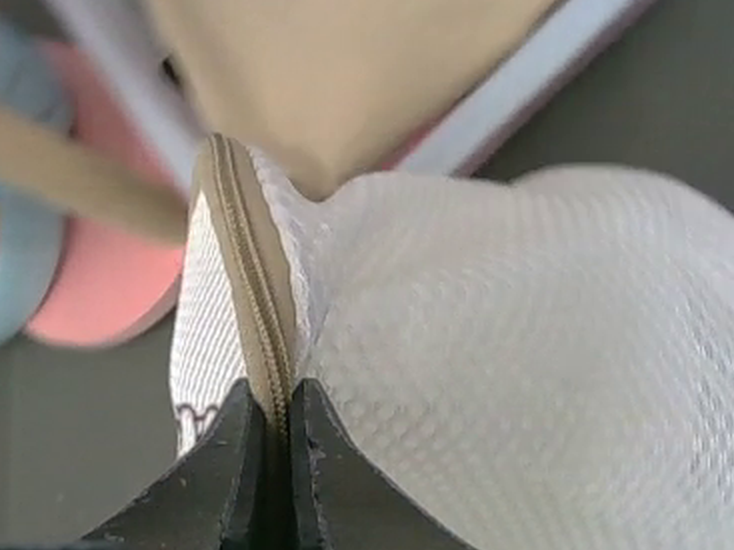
The point at (423, 33) is how far from the camera (cm)? Return JSON. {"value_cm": 31.5}
The point at (109, 195) is how far from the camera (cm)? Return JSON. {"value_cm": 36.8}
The point at (41, 431) is how far from the camera (cm)? Return JSON. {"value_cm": 47.5}
The point at (597, 115) is how far from the camera (cm)? Return JSON. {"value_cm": 37.3}
The point at (383, 79) is how far from the camera (cm)? Return JSON. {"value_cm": 32.4}
The point at (107, 31) is how far from the camera (cm)? Return JSON. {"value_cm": 38.1}
For this image, determine the depth of the point at (561, 385). Use cm. Return JSON. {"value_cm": 18.6}
